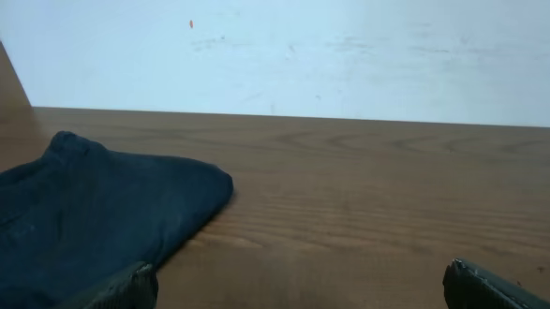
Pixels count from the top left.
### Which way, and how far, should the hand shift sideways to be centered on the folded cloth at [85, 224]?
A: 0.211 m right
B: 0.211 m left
B

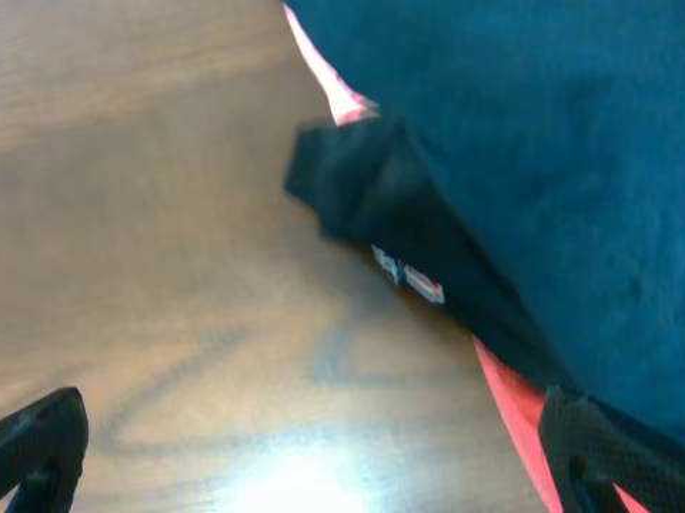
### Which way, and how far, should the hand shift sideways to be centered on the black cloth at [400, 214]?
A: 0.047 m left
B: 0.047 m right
B

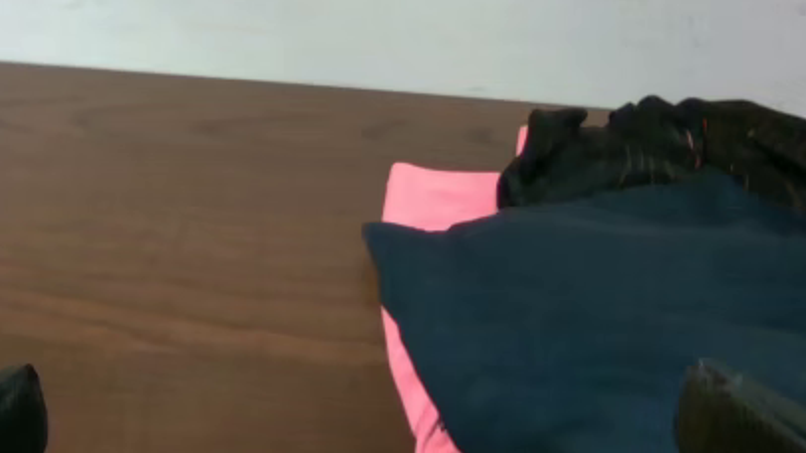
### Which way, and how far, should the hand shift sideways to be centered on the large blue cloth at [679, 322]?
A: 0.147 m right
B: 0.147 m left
A

